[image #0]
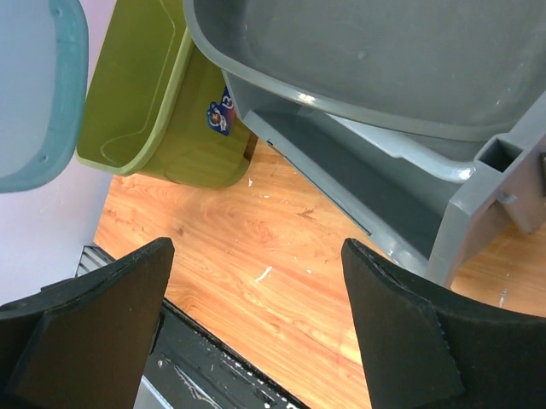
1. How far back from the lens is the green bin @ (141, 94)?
599 millimetres
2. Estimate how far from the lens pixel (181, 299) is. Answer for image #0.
541 millimetres
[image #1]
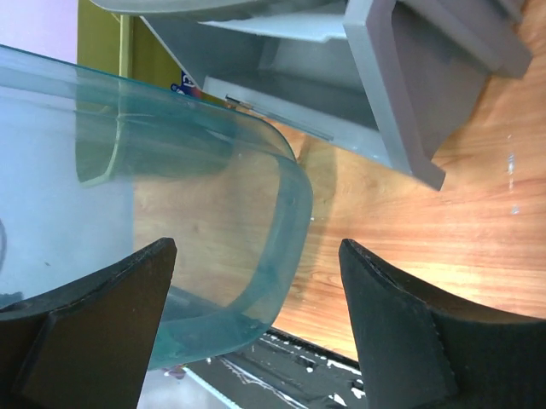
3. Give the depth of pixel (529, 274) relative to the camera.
218 millimetres
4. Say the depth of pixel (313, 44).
371 millimetres
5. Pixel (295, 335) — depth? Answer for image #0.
388 millimetres
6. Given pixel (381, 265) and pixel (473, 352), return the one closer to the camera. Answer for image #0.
Pixel (473, 352)
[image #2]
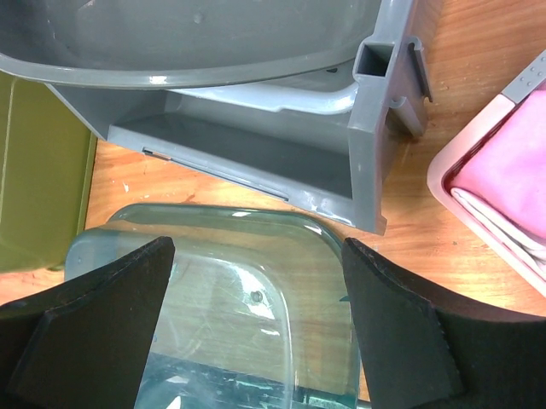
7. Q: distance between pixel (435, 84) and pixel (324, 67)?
155 millimetres
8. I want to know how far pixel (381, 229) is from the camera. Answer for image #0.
260 millimetres
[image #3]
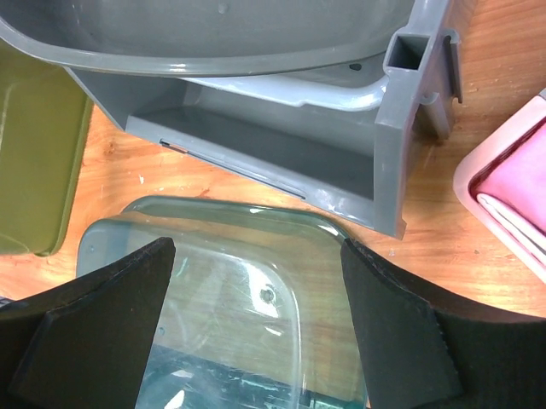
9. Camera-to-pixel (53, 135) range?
488 millimetres
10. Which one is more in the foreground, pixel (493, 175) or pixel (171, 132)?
Pixel (493, 175)
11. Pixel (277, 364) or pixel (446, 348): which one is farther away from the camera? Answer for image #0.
Pixel (277, 364)
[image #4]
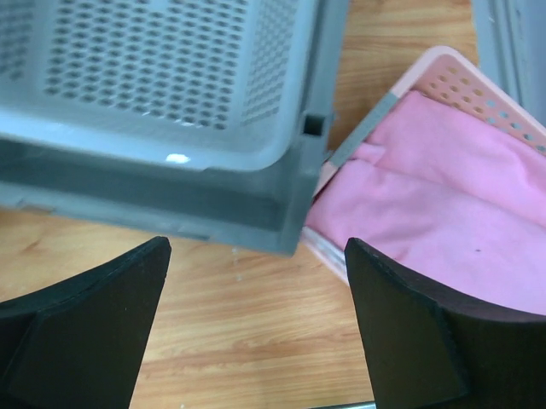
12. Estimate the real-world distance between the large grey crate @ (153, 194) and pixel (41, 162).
122 millimetres
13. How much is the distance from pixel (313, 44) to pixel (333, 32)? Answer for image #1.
179 millimetres
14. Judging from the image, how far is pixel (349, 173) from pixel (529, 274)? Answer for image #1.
166 millimetres
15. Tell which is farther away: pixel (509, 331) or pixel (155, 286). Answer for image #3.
Pixel (155, 286)
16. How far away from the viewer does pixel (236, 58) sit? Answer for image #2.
236 millimetres
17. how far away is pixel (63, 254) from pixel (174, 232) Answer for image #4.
167 millimetres
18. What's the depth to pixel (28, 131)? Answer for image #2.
410 millimetres
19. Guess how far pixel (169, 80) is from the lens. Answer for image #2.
170 millimetres
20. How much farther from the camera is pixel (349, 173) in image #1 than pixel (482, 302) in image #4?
252 millimetres
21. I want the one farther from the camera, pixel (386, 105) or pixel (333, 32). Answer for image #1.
Pixel (333, 32)
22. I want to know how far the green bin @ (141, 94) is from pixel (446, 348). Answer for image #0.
641 millimetres
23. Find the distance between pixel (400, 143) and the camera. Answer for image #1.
174 millimetres
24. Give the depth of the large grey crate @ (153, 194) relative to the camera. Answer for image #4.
320 millimetres
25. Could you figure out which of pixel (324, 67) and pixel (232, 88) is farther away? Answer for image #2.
Pixel (232, 88)
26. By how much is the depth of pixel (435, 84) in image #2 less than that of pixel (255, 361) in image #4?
75 millimetres
